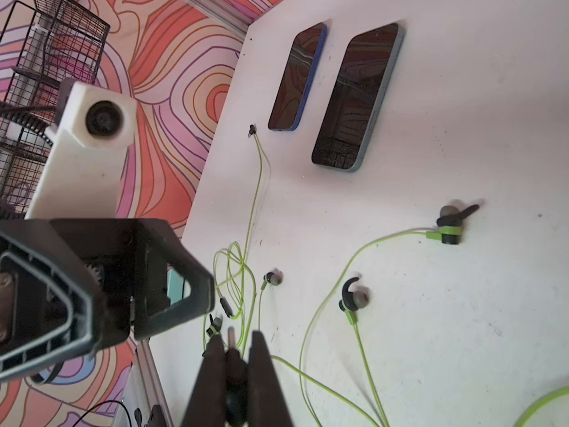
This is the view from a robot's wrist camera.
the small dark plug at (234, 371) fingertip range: 1.7 centimetres
